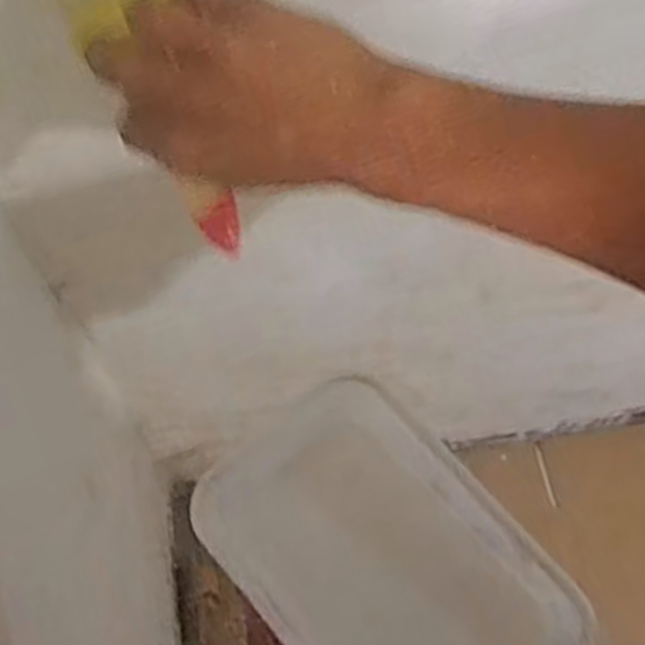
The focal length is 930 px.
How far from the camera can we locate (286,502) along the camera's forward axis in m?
0.489

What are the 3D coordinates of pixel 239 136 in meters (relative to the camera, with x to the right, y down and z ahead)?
(-0.035, -0.077, 0.376)

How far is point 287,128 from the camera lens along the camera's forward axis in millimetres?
375

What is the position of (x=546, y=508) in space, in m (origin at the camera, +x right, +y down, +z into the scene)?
(0.326, 0.268, 1.448)

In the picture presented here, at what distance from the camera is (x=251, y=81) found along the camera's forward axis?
1.208 ft

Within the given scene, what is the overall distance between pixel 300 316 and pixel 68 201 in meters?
0.301

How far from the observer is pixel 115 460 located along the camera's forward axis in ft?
3.445

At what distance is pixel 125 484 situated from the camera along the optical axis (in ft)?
3.540

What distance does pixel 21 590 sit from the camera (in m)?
0.633

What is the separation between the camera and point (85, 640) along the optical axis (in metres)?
0.789

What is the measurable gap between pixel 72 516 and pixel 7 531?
0.572 ft

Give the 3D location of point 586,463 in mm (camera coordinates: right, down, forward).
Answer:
(394, 207, 1483)

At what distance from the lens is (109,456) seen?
40.67 inches

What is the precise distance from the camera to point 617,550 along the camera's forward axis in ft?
4.841
